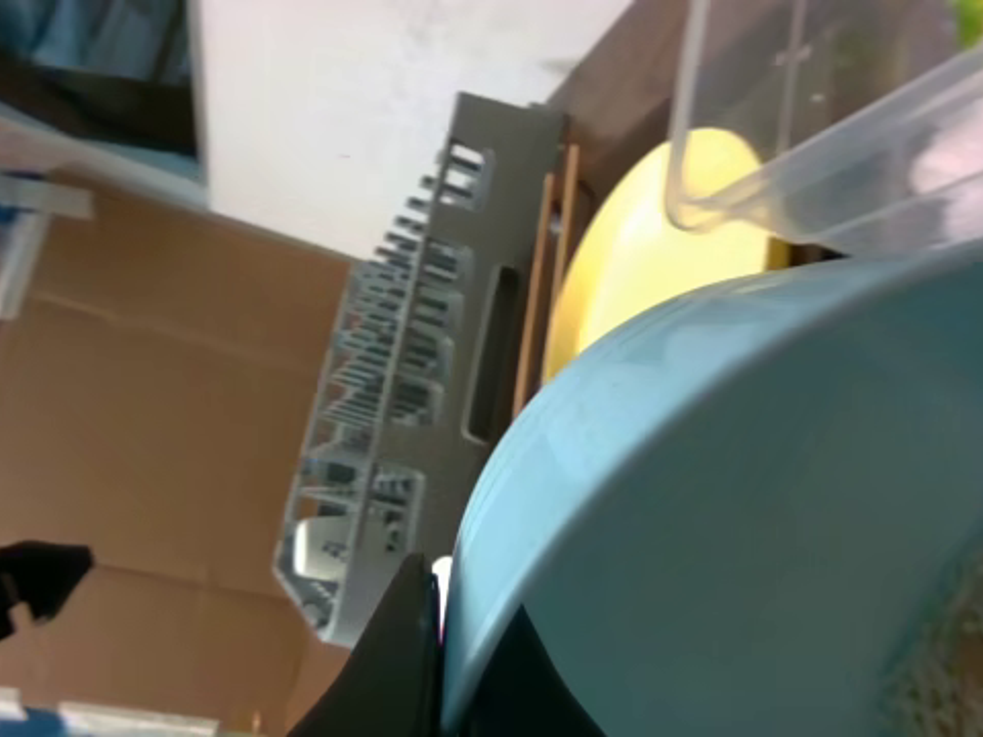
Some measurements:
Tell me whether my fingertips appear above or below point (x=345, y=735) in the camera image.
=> above
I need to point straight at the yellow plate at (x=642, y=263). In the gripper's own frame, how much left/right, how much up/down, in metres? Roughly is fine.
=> 0.11 metres to the right, 0.03 metres down
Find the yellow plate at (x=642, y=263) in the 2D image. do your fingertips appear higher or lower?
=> lower
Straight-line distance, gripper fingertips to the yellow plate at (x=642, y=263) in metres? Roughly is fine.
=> 0.32 metres
